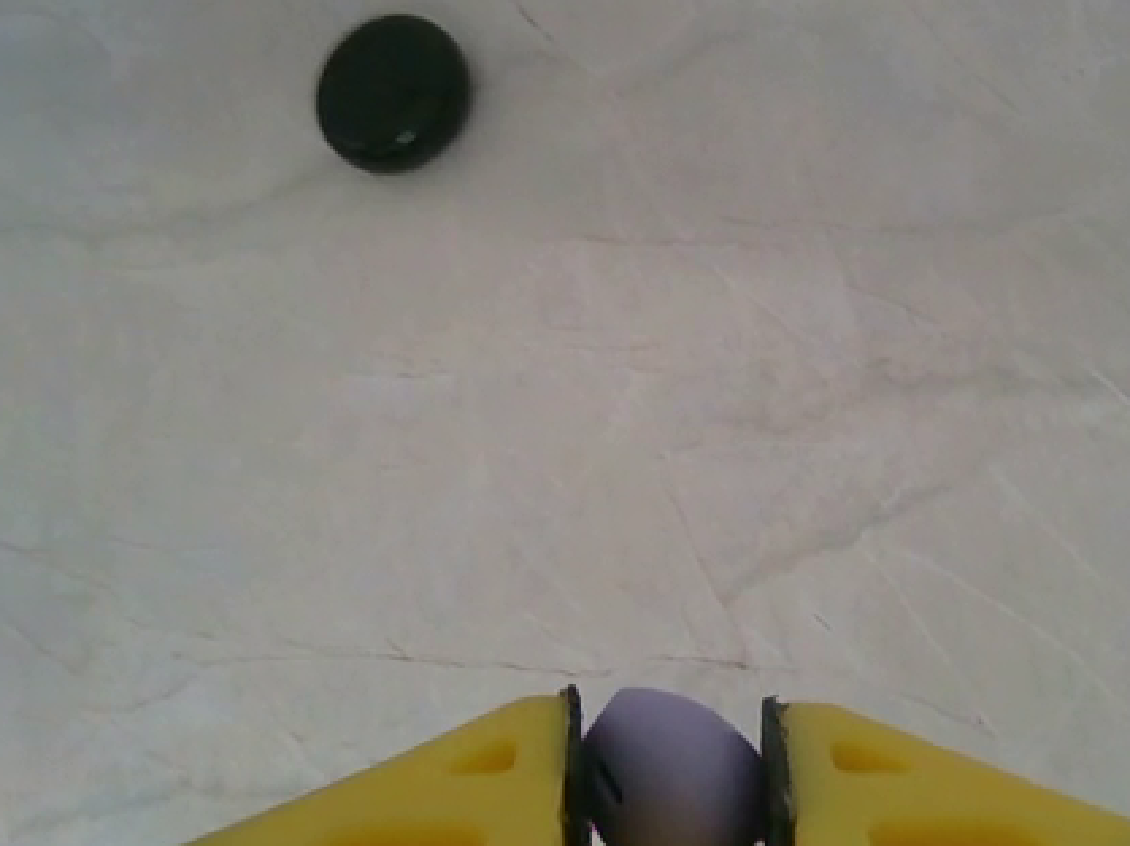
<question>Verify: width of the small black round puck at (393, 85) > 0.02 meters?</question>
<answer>yes</answer>
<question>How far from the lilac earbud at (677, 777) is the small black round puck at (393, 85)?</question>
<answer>about 0.271 meters</answer>
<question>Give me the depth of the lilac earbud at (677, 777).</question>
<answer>about 0.083 meters</answer>
